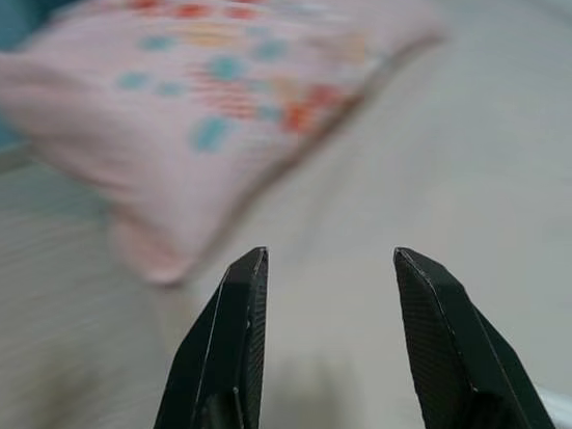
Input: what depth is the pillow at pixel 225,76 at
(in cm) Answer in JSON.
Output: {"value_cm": 41.0}
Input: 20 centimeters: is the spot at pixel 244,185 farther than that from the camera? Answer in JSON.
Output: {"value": true}
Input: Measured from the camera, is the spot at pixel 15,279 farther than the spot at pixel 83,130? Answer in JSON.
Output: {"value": true}
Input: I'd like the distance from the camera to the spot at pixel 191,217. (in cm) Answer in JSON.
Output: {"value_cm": 40.2}
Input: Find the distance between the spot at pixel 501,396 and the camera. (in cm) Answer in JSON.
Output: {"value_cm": 6.6}
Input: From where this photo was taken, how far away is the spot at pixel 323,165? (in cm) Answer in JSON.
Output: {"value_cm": 51.0}
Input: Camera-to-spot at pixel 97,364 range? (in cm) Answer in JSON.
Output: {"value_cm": 84.6}
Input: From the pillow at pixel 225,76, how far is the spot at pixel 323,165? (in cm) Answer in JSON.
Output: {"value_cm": 16.2}
